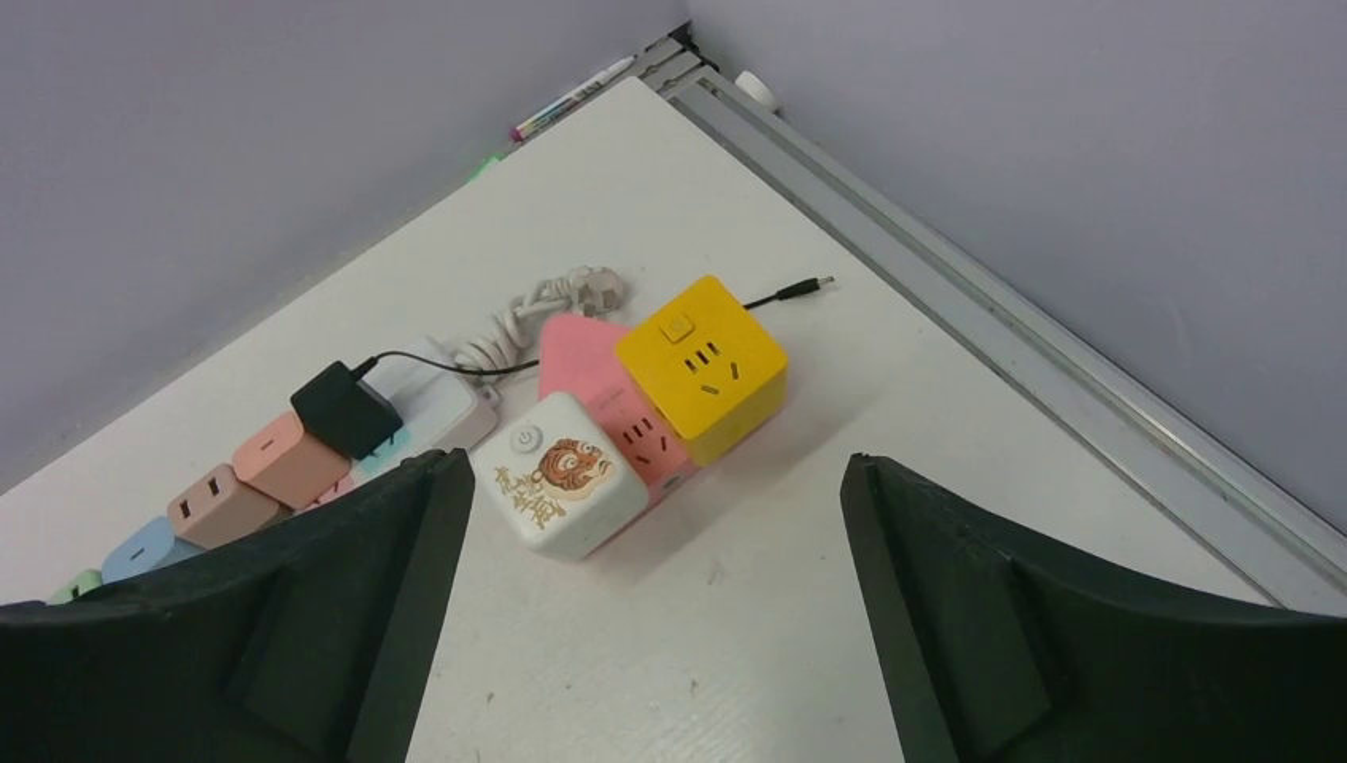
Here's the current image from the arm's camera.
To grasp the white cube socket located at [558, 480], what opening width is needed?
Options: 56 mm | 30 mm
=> 56 mm
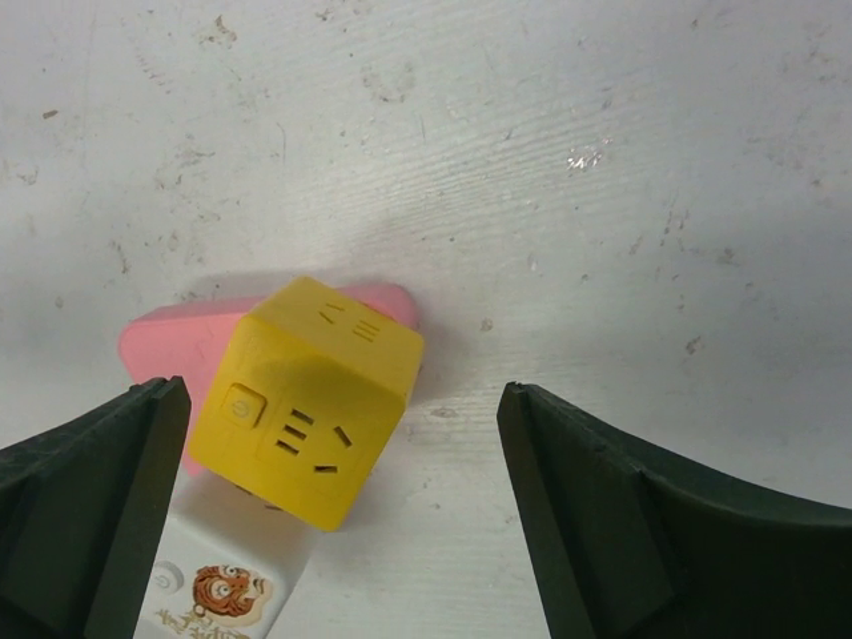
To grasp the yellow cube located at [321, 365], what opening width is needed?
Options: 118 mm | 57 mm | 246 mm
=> 57 mm
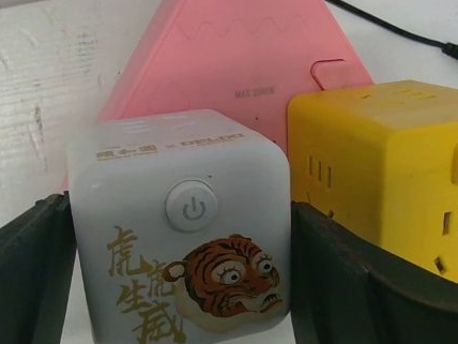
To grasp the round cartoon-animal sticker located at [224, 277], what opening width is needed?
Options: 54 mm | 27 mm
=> 27 mm
